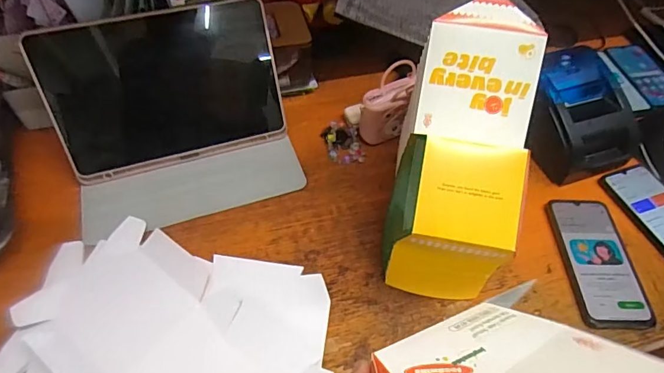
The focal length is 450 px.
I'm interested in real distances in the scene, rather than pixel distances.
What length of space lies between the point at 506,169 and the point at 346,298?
23.7 centimetres

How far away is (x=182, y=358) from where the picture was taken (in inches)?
18.62

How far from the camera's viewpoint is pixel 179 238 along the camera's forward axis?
0.558m

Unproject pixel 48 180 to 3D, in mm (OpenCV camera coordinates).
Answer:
(-385, -8, 627)

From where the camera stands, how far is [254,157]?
25.35 inches

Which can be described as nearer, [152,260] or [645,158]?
[152,260]

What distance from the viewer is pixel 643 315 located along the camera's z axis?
51.2 cm

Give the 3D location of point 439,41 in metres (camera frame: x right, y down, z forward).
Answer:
(0.104, -0.140, 0.433)

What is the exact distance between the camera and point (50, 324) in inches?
19.37

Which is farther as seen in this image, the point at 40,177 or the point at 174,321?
the point at 40,177

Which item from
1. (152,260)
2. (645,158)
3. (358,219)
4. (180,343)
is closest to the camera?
(180,343)

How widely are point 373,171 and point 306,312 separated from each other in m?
0.225

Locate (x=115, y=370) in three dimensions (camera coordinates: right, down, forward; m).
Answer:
(-0.215, 0.183, 0.458)

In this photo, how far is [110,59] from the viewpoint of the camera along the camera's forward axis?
0.568 m

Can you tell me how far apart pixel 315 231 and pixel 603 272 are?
35.5 cm

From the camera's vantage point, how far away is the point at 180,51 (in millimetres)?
584

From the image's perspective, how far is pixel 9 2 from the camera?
24.94 inches

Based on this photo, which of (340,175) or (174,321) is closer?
(174,321)

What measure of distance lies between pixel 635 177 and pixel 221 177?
0.587m

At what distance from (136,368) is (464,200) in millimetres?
362

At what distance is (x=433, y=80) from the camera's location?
441 millimetres

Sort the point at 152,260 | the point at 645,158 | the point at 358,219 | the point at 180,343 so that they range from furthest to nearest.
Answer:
the point at 645,158, the point at 358,219, the point at 152,260, the point at 180,343

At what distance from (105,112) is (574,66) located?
0.651m
